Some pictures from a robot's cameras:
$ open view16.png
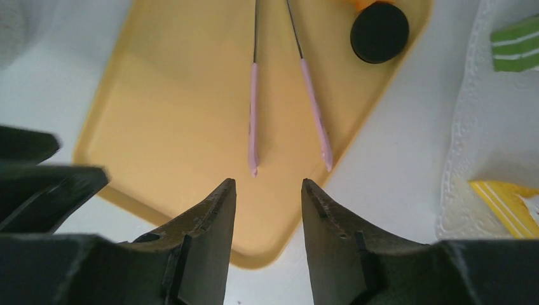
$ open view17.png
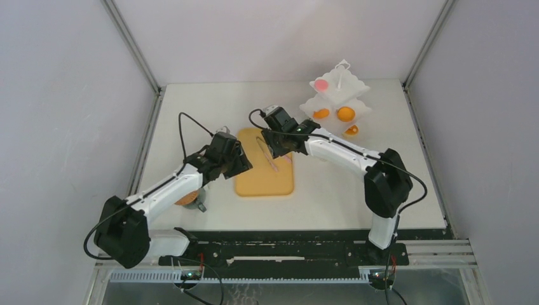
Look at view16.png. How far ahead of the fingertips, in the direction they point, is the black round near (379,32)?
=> 137 millimetres
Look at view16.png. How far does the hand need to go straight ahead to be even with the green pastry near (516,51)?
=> 113 millimetres
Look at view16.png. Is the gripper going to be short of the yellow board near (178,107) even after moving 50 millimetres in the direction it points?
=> yes
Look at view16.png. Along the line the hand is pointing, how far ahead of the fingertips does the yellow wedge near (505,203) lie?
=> 33 millimetres
